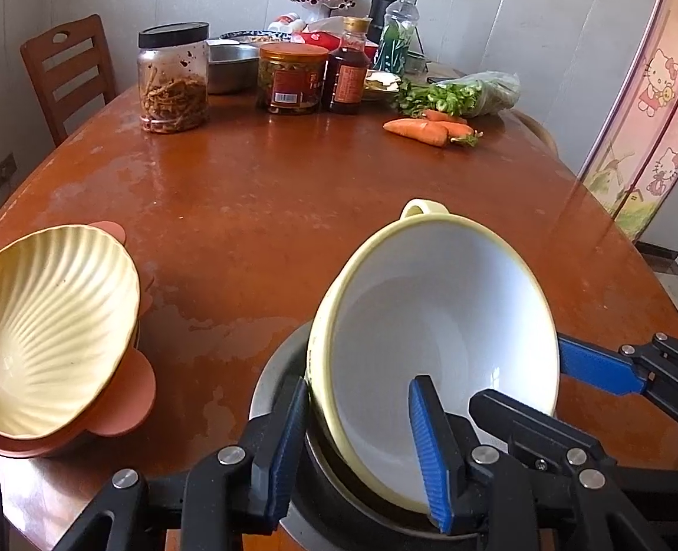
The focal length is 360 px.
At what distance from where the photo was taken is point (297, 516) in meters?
0.115

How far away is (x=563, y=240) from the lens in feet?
1.232

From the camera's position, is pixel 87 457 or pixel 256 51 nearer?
pixel 87 457

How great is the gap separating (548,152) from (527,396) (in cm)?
65.5

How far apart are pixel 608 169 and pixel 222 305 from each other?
80.34 inches

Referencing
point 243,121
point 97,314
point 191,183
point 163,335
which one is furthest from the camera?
point 243,121

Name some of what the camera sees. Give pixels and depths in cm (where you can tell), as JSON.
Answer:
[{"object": "steel bowl", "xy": [230, 66], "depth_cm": 48.4}, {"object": "yellow shell-shaped dish", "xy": [42, 334]}, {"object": "white bowl", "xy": [437, 328], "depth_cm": 16.4}, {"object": "brown oval table", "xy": [260, 210], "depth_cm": 31.7}, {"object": "orange handled dish", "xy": [125, 400], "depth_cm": 13.8}]

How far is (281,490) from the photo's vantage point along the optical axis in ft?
0.243

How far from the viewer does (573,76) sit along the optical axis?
114.1cm

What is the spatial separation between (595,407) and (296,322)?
0.238 m

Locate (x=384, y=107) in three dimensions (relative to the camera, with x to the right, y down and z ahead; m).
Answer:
(0.074, -0.292, 0.577)

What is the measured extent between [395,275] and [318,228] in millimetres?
171

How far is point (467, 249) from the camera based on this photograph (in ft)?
0.498

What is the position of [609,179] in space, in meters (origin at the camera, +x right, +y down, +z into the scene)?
(1.465, -0.553, 1.521)

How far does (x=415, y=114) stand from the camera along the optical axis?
0.536 metres

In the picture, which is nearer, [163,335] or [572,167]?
[163,335]

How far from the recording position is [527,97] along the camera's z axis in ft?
4.038

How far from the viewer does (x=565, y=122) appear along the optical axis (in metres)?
1.310
